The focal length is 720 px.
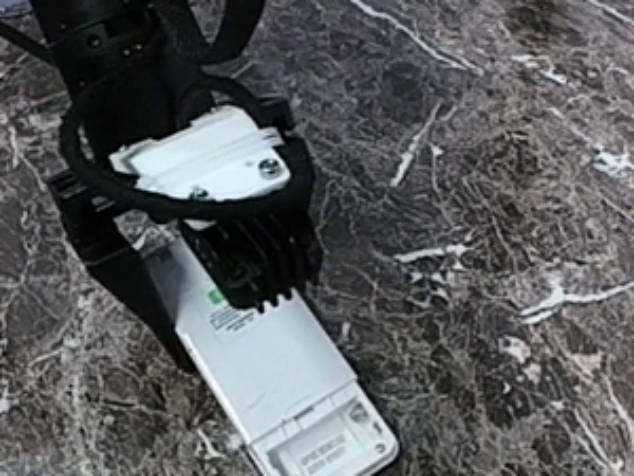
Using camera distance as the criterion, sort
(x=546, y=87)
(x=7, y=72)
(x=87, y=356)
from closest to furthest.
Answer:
1. (x=87, y=356)
2. (x=546, y=87)
3. (x=7, y=72)

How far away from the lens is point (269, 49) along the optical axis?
20.23 inches

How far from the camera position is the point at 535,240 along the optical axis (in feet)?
1.247

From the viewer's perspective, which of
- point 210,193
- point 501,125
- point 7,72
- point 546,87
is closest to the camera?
point 210,193

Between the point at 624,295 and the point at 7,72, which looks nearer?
the point at 624,295

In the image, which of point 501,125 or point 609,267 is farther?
point 501,125

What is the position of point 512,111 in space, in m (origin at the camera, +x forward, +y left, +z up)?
(0.457, -0.126, 0.084)

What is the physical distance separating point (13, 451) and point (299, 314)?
14.8 centimetres

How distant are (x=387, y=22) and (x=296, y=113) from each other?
0.130 metres

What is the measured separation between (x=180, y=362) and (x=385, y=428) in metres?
0.097

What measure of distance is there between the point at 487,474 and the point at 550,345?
0.250ft

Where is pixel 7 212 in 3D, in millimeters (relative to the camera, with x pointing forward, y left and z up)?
(413, 187, 19)

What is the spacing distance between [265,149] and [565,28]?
366 mm

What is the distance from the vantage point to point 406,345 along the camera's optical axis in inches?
13.32

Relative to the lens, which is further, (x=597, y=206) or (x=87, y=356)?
(x=597, y=206)

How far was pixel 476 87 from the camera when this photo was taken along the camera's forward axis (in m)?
0.474

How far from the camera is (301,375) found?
0.956 ft

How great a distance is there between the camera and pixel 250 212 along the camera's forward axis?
22.3 centimetres

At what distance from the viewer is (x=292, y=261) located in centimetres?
23.2

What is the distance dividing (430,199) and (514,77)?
0.141m

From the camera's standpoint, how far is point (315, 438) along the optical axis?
285mm

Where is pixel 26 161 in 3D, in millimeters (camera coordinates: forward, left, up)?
(445, 188, 53)

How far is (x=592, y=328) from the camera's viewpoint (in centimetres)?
34.0
